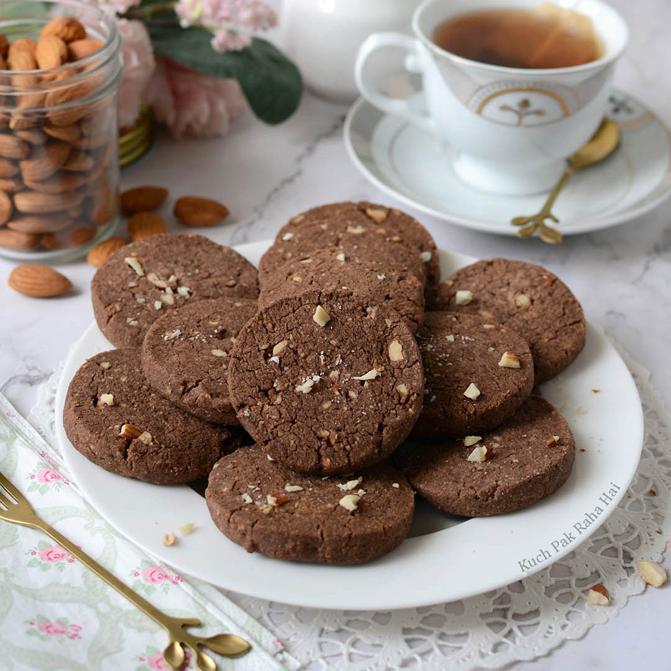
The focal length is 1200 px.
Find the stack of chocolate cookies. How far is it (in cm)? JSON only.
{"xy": [329, 379], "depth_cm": 36.9}
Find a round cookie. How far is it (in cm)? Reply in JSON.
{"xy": [308, 509], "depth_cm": 35.1}
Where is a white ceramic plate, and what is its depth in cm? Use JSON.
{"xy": [434, 533], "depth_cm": 35.8}
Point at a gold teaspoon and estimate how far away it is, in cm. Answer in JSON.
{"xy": [576, 162], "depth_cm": 52.1}
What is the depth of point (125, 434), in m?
0.367
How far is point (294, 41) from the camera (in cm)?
57.1
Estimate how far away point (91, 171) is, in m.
0.469
